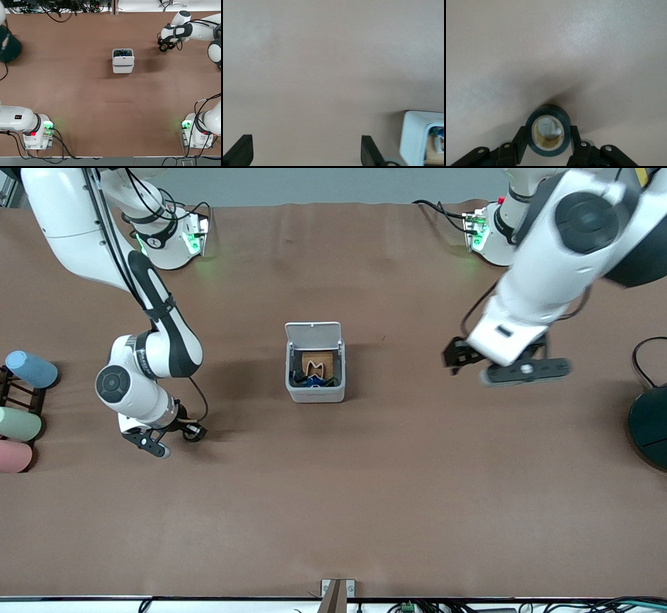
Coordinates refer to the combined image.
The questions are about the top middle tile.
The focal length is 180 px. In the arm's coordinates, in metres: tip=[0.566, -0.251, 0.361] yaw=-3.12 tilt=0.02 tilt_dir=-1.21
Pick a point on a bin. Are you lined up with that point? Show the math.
Bin: at (412, 140)
Spot straight below the gripper: (315, 89)
Error right in the picture ≈ 0.243 m
Error up in the picture ≈ -0.120 m
Picture right, in the arm's axes = (cos(yaw), sin(yaw)) = (cos(-3.12), sin(-3.12)) = (-1.000, -0.022)
Picture up, in the arm's axes = (-sin(yaw), cos(yaw)) = (0.022, -1.000)
Move = error right · picture right + error up · picture up = 0.243 · (-1.000, -0.022) + (-0.120) · (0.022, -1.000) = (-0.246, 0.115) m
Goal = tip + move = (0.566, -0.251) + (-0.246, 0.115) = (0.320, -0.136) m
Length of the move = √((-0.246)² + 0.115²) = 0.272 m
Lined up (within 0.02 m)? 0.272 ≥ 0.02, so no
